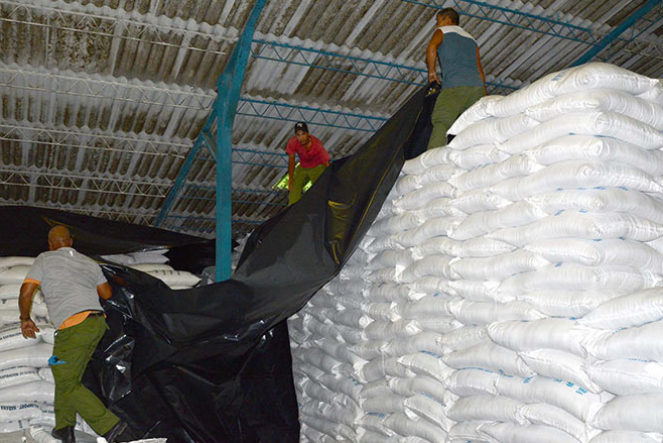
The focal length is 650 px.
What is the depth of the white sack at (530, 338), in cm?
267.4
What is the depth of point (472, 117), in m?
3.443
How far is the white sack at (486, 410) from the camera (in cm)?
299.8
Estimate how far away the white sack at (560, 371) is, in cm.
256.8
